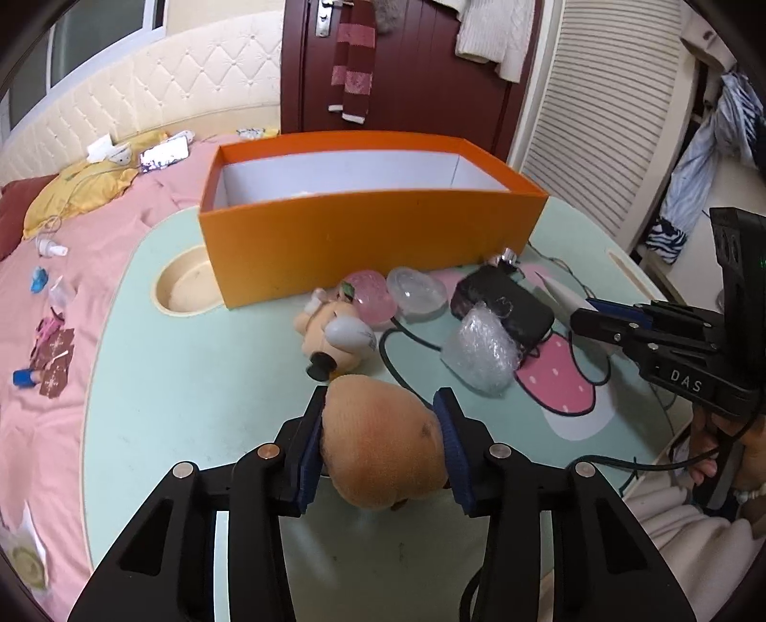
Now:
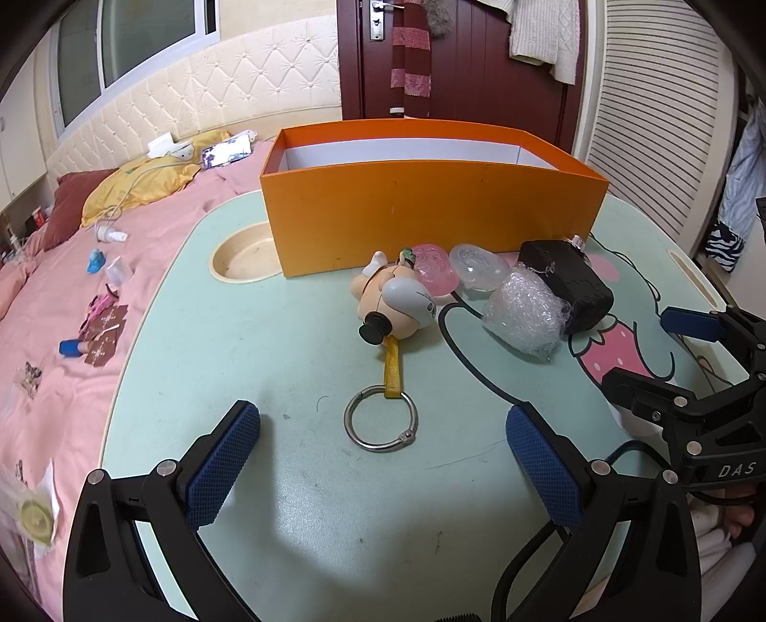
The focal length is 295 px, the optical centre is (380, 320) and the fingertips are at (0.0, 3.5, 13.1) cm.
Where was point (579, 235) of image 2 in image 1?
[516, 246]
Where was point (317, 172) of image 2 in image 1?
[254, 210]
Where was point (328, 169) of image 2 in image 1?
[265, 205]
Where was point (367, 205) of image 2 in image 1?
[300, 237]
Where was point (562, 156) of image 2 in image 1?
[501, 167]
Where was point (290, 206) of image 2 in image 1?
[229, 244]
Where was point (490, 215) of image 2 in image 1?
[425, 237]
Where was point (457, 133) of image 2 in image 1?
[395, 144]
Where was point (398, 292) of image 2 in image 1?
[340, 333]
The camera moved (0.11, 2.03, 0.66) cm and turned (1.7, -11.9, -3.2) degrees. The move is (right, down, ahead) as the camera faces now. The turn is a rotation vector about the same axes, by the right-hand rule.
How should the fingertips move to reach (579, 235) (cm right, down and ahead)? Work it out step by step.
Same point in image 1: (516, 246)
Lens distortion: too large to triangulate
Estimated depth ~ 18.9 cm
Right of the camera ~ 15.9 cm
Down from the camera ~ -6.8 cm
Offset = (right, down, depth) - fingertips = (15.9, -6.8, 18.9) - (0.0, 3.5, 13.1) = (15.9, -10.3, 5.8) cm
If I closed now, would that point be between the fingertips? no
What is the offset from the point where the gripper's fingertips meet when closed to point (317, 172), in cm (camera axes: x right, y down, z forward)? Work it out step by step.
Same point in image 1: (254, 210)
Lens distortion: too large to triangulate
Estimated depth ~ 12.5 cm
Right of the camera ~ -3.0 cm
Down from the camera ~ -7.0 cm
Offset = (right, down, depth) - fingertips = (-3.0, -7.0, 12.5) - (0.0, 3.5, 13.1) = (-3.0, -10.5, -0.6) cm
If I closed now, would that point be between the fingertips? no
